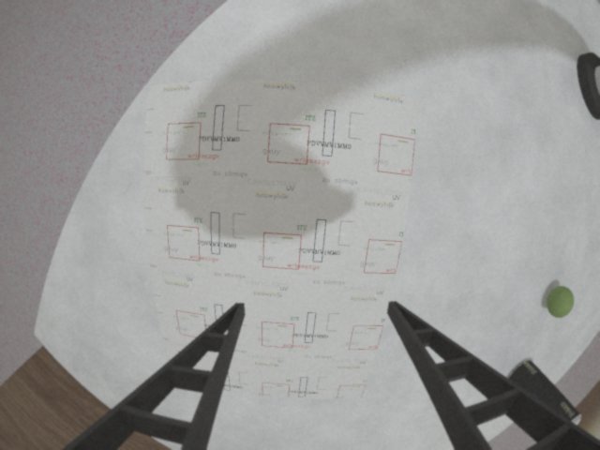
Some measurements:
* **direct distance the can at (542, 389)–the ball at (560, 302):** 12.0 centimetres
* **the ball at (560, 302) depth value:** 19.1 centimetres
* **the can at (542, 389) depth value:** 18.7 centimetres
* **distance from camera to point (105, 197):** 18.9 centimetres
* **depth of point (406, 255):** 20.3 centimetres
